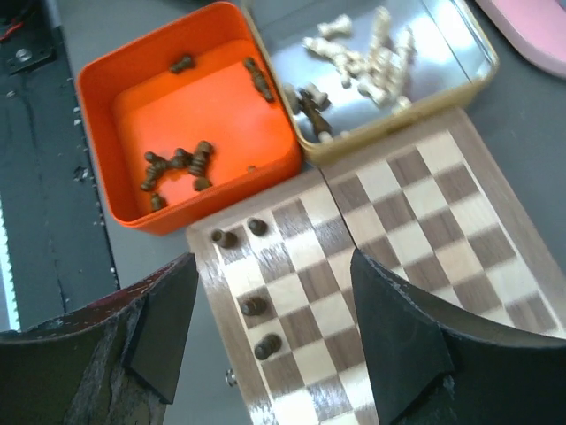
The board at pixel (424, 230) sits 30 cm from the camera.
